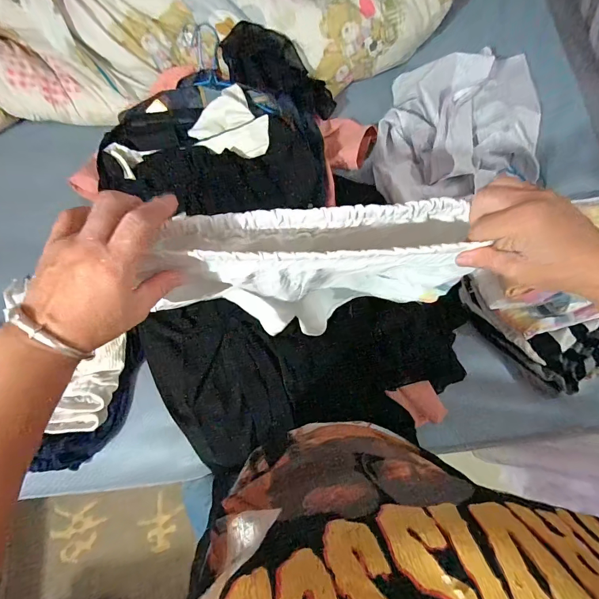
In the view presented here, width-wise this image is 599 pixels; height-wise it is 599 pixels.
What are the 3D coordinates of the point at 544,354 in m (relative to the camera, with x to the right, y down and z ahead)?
(0.443, 0.100, 0.658)

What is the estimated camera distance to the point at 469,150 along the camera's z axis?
77.4 cm

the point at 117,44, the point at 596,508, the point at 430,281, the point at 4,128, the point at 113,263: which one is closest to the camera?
the point at 113,263

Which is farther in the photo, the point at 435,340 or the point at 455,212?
the point at 435,340

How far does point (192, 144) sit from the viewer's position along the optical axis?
740mm

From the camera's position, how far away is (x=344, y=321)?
64.6 cm

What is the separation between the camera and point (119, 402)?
65.7cm

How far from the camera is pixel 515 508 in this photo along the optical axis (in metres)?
0.186

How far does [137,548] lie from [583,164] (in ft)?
5.115

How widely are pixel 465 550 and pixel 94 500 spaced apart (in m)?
1.254

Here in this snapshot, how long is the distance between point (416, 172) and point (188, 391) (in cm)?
64.3

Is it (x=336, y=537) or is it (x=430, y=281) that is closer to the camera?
(x=336, y=537)

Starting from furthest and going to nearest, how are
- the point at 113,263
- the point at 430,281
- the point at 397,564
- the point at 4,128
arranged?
1. the point at 4,128
2. the point at 430,281
3. the point at 113,263
4. the point at 397,564

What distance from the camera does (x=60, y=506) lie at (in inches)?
41.32

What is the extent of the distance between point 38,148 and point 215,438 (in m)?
0.756

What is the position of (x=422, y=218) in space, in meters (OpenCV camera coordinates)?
(0.129, -0.085, 0.382)

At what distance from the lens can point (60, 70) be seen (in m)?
0.754

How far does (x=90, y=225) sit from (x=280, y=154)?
544 millimetres

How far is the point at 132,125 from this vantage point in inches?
29.96

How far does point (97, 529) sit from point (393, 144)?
134.1 cm

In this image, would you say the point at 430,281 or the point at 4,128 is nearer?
the point at 430,281

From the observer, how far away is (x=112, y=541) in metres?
1.085

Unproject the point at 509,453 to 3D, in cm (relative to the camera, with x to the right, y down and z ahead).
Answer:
(41.7, 30.6, 72.2)
